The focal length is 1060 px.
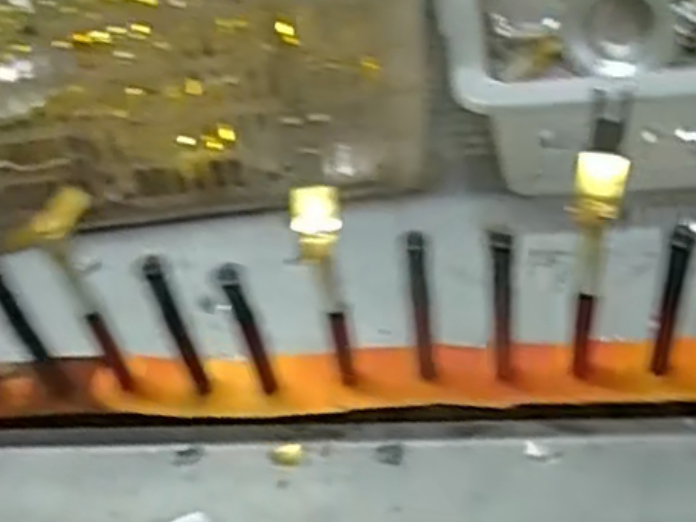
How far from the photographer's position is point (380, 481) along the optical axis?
712 mm

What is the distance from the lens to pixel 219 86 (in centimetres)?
80.5

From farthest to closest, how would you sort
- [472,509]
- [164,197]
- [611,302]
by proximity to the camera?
[164,197]
[611,302]
[472,509]

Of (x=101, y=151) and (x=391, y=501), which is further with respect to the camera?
(x=101, y=151)

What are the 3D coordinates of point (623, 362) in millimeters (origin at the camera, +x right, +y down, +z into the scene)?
(184, 67, 716)

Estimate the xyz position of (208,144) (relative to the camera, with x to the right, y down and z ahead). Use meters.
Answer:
(-0.111, -0.093, 0.835)

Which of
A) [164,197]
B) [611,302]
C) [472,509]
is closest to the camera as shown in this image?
[472,509]

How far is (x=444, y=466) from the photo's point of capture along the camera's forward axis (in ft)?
2.341

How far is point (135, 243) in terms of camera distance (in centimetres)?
90.2

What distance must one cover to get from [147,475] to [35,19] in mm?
339

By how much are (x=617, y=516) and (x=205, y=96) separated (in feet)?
1.385

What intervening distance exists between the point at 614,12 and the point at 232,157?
393 mm

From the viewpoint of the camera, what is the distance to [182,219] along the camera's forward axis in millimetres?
898

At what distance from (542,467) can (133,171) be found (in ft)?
1.305

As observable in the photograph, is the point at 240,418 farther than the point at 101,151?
No

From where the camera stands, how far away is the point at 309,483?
0.712m

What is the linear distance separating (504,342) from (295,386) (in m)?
0.149

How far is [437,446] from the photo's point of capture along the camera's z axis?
72.3 cm

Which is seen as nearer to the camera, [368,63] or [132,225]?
[368,63]

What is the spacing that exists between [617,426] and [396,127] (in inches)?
11.18

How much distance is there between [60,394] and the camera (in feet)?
2.463

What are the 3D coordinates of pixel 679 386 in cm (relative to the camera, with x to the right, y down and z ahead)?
(22.0, 8.3, 71.0)

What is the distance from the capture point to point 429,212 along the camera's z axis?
89.3 cm
